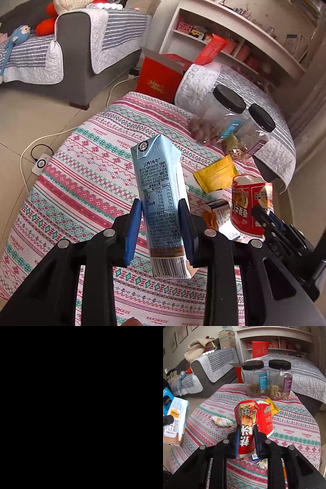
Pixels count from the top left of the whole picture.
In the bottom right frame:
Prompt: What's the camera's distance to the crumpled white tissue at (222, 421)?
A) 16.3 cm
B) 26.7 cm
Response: B

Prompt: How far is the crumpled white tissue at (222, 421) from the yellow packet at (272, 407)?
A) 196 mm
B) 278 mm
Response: A

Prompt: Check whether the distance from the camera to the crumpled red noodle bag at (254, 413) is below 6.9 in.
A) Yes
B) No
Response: A

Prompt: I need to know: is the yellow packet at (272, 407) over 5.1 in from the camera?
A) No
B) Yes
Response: B

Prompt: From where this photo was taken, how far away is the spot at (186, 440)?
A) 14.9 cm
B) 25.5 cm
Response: B

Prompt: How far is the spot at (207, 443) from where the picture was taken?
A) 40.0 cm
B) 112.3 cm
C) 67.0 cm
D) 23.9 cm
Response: D

